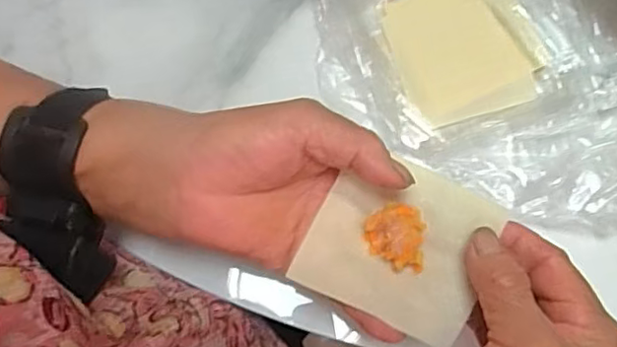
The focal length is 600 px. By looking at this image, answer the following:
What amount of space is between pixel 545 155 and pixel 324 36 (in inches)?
6.31

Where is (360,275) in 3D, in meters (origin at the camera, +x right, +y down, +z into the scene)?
(0.025, 0.049, 0.288)

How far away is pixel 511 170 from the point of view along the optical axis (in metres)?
0.355

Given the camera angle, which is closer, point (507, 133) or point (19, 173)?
point (19, 173)

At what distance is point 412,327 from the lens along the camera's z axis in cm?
27.9

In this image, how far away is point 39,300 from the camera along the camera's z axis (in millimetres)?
231

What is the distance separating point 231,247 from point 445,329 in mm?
106

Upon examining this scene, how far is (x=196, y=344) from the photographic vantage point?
0.962ft

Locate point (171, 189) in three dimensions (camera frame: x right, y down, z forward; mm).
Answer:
(-61, 7, 274)

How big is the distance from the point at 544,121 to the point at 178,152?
0.750 ft

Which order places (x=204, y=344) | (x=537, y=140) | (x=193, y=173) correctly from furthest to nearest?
(x=537, y=140) → (x=204, y=344) → (x=193, y=173)

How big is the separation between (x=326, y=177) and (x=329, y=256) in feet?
0.126

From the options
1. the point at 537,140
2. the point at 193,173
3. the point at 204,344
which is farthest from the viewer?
the point at 537,140

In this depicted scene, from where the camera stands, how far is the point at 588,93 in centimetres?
36.7

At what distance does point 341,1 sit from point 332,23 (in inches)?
0.64

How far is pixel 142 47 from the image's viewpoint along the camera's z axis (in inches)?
15.56

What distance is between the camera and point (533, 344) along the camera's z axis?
227mm

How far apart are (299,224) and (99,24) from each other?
20.9 cm

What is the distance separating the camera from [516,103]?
37.9cm

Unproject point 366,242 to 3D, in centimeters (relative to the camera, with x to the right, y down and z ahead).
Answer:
(2.8, 3.4, 29.1)

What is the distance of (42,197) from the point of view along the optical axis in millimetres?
292

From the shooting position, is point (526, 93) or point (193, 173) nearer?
point (193, 173)

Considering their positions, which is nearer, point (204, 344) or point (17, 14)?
point (204, 344)
